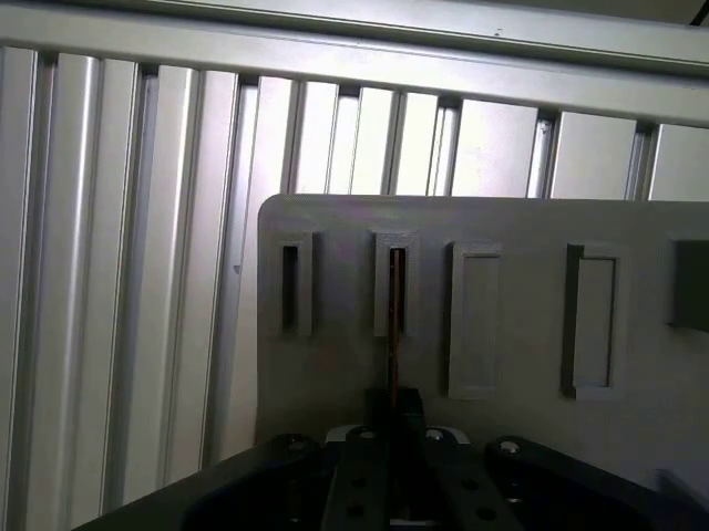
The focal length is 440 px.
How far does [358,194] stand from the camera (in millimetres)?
172

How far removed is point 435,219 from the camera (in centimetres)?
16.4

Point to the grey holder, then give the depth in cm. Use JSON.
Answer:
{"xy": [334, 232], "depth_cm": 16.3}

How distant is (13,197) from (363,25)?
154 millimetres

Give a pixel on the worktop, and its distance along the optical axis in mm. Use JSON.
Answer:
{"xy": [123, 278], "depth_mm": 175}

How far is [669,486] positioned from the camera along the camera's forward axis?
17.1cm

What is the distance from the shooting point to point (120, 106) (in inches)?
6.71

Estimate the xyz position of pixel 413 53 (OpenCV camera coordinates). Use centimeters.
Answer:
(2.3, -8.5, 17.1)

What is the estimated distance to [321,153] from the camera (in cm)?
17.1

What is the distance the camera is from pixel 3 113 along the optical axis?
17.0 centimetres

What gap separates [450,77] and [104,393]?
188 mm

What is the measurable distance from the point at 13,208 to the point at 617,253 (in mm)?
234

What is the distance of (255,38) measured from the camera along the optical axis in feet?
0.55

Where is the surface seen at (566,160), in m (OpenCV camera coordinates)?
(0.083, -0.043, 0.171)

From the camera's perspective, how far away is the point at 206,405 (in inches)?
7.02

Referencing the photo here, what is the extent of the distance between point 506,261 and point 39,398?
0.642 ft
